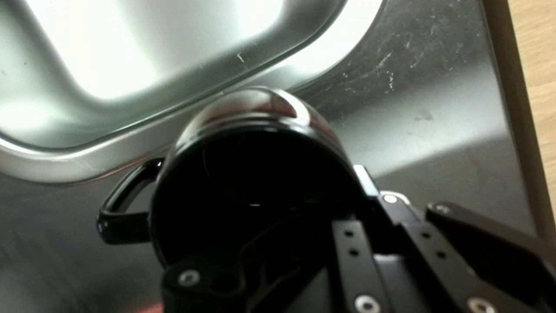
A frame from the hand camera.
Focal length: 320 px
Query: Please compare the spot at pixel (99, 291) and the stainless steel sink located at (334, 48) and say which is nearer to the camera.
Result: the stainless steel sink located at (334, 48)
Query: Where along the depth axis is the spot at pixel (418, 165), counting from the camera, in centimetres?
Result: roughly 28.0 cm
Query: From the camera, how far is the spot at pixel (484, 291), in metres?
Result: roughly 0.074 m
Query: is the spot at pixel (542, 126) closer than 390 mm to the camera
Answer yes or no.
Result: yes
